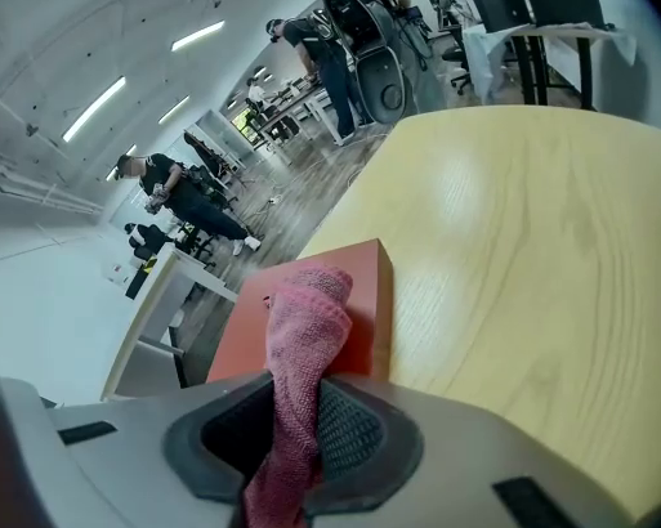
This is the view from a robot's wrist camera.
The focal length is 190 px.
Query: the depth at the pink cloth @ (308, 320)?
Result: That's 8.9 cm.
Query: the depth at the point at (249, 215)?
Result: That's 257.0 cm.
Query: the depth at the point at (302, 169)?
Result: That's 246.2 cm.
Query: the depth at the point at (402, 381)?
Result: That's 11.8 cm.
